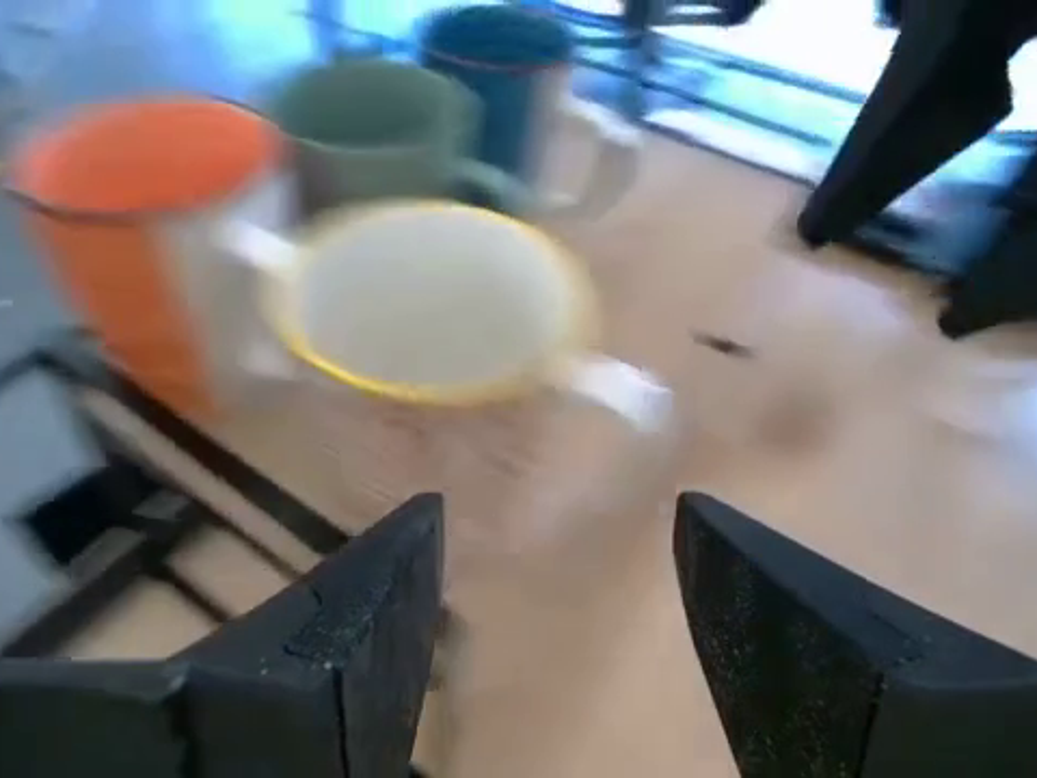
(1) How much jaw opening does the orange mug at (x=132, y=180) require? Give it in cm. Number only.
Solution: 7.2
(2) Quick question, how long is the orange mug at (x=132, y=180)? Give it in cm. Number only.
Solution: 10.3
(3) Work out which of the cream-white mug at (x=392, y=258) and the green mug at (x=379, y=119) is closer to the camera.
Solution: cream-white mug
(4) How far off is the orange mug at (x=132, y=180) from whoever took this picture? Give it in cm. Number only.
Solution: 26.0
